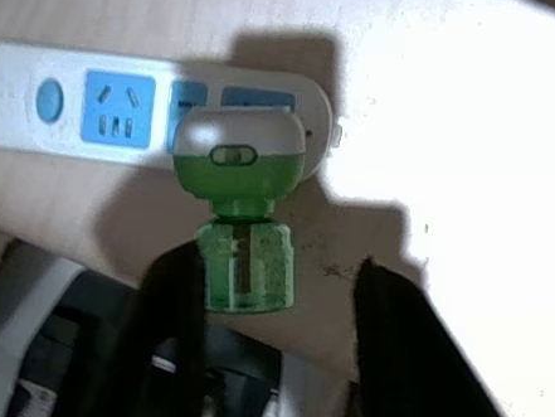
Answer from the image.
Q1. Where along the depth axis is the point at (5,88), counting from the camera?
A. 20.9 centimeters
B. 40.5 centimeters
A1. B.

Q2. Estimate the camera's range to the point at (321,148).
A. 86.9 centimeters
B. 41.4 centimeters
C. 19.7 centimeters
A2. B.

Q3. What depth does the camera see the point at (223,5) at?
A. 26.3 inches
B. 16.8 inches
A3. B.

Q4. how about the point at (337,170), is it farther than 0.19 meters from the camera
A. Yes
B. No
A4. A.

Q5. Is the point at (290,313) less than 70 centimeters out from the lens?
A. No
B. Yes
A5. B.

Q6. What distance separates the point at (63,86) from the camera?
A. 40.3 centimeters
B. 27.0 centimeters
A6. A.

